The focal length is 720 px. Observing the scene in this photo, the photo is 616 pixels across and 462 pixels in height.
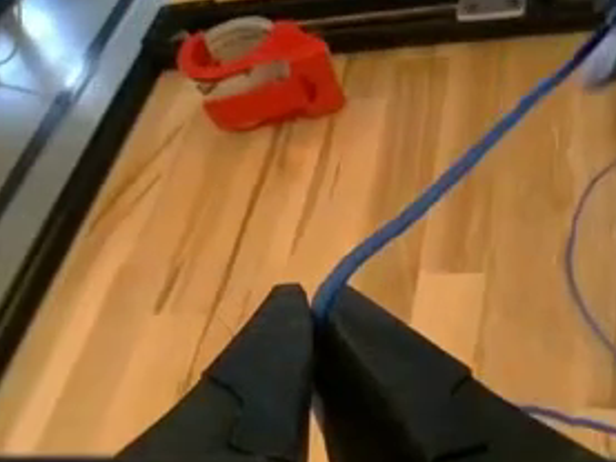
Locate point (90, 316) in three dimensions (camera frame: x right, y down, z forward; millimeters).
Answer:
(-156, 61, 505)

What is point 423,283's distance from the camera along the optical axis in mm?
451

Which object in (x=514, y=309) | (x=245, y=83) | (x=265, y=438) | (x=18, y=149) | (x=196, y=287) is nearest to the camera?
(x=265, y=438)

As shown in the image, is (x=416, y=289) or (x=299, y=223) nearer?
(x=416, y=289)

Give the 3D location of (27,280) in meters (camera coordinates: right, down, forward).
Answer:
(-0.211, 0.038, 0.525)

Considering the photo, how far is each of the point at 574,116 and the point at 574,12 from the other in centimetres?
10.1

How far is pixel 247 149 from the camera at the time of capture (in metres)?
0.576

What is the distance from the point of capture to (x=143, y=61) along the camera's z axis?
0.682m

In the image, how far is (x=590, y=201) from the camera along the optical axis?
1.501ft

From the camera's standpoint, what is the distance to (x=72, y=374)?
0.477 m

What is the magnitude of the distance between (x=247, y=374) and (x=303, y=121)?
516mm

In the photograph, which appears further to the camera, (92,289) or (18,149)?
(18,149)

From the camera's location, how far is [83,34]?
2.587 metres

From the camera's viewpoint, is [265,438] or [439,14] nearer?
[265,438]

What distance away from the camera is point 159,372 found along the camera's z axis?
461 millimetres

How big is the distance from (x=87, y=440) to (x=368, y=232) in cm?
22.4

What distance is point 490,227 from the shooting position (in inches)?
18.30

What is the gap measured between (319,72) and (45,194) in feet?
5.435

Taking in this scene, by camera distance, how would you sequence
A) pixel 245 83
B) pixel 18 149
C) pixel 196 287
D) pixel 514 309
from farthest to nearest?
1. pixel 18 149
2. pixel 245 83
3. pixel 196 287
4. pixel 514 309

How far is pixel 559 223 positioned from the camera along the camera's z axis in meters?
0.454

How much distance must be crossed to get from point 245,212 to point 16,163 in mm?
1851

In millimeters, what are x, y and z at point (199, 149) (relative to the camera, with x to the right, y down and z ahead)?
(-92, -68, 593)

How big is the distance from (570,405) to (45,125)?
84.72 inches
